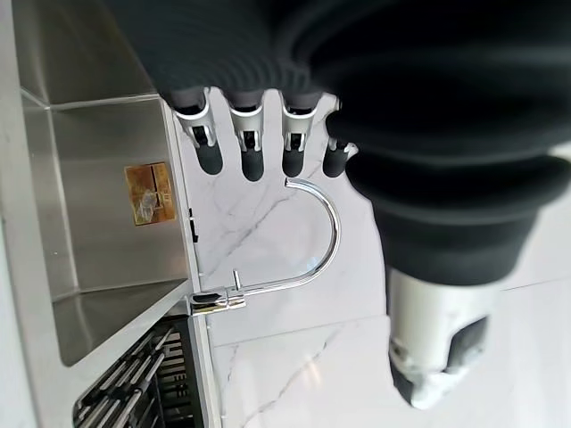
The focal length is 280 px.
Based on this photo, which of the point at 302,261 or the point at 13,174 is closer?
the point at 13,174

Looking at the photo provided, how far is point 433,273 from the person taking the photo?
63 mm

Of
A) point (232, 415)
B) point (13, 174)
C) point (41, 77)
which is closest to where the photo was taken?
point (13, 174)

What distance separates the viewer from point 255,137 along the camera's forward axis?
15.5 cm

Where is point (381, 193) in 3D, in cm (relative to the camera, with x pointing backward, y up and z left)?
(-6.0, 0.8, -2.0)

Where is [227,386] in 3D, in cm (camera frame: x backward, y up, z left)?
(-65.1, -36.3, 14.4)

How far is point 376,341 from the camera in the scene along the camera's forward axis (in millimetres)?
699

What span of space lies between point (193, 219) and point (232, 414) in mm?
462

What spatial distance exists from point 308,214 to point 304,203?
2.8 centimetres

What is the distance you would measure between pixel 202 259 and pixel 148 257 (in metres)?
0.143

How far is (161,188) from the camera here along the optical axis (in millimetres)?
527

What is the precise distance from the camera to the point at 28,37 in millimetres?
352

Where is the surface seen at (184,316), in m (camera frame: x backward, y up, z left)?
(-0.475, -0.147, 0.180)

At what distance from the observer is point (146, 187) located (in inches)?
20.57

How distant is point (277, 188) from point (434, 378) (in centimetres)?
61.6

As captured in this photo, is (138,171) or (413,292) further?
(138,171)

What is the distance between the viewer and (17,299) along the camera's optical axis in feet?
0.487

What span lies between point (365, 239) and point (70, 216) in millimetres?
617

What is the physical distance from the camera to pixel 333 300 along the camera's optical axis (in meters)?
0.687

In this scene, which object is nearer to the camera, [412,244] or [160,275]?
[412,244]

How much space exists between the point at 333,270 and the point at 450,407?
45.2cm

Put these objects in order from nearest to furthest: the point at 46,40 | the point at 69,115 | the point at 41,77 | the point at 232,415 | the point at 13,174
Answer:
the point at 13,174, the point at 46,40, the point at 41,77, the point at 69,115, the point at 232,415

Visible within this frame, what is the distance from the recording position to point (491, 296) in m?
0.067
